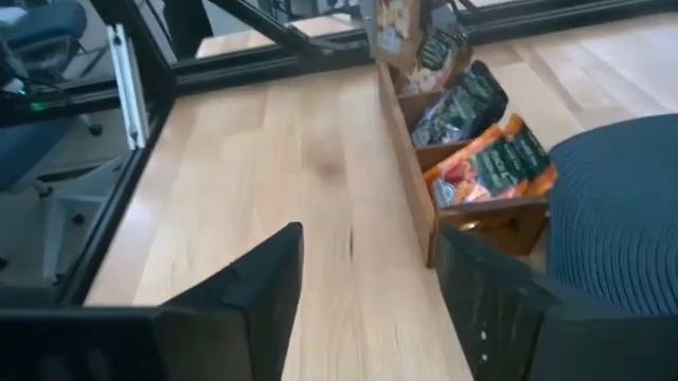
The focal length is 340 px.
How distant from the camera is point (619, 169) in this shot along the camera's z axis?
29.0cm

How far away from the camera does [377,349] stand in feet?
0.753

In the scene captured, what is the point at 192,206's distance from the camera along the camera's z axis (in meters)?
0.344

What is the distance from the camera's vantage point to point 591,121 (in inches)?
13.48

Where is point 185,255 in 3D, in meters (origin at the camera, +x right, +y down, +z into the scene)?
(-0.137, 0.058, 0.305)

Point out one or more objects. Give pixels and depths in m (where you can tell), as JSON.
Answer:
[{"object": "dark green-black sachet", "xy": [459, 106], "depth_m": 0.298}, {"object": "orange-red sachet", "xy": [489, 168], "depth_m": 0.248}, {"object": "narrow wooden box", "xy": [465, 201]}]

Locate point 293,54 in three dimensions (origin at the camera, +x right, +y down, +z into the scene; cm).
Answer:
(-6.2, -18.5, 46.7)

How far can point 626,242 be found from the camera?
247 mm

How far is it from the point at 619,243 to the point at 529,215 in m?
0.088

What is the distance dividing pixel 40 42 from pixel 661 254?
2328mm

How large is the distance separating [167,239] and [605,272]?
355 mm

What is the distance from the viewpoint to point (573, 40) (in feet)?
1.451

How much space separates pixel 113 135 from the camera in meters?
1.812

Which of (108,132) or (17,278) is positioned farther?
(108,132)

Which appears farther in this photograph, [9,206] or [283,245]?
[9,206]

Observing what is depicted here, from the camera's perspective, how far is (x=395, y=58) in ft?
1.186

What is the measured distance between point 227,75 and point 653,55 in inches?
20.76

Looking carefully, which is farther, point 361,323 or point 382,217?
point 382,217
